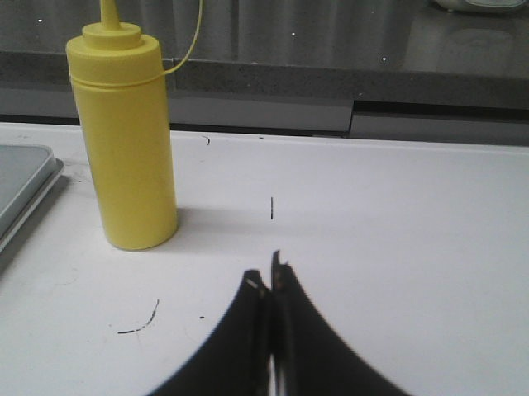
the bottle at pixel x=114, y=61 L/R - Left.
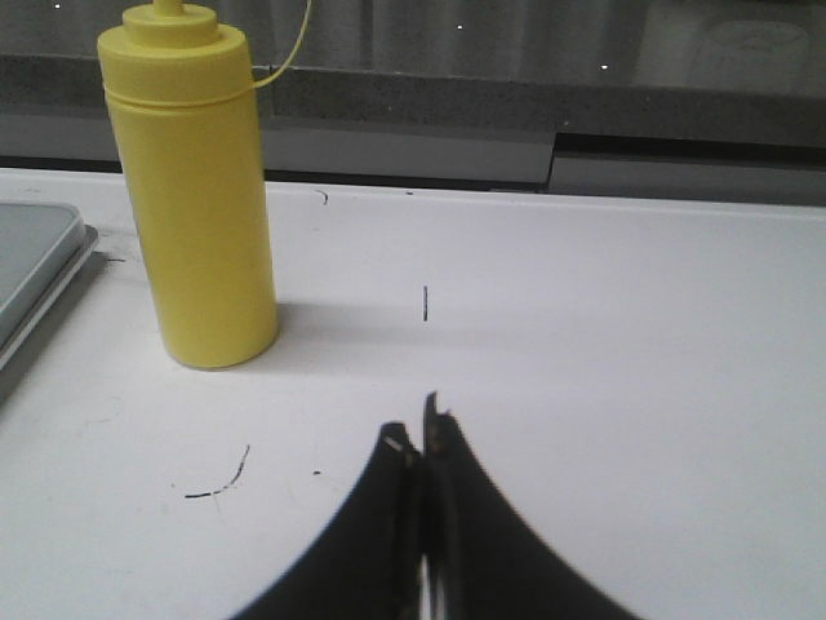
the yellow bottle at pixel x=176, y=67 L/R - Left.
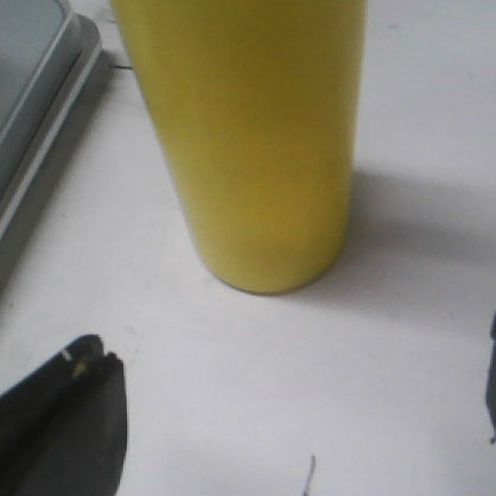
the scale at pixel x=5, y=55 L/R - Left.
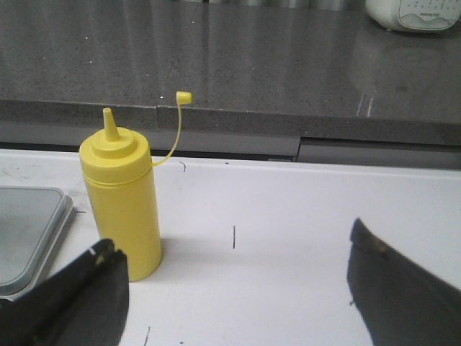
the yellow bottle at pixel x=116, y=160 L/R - Left.
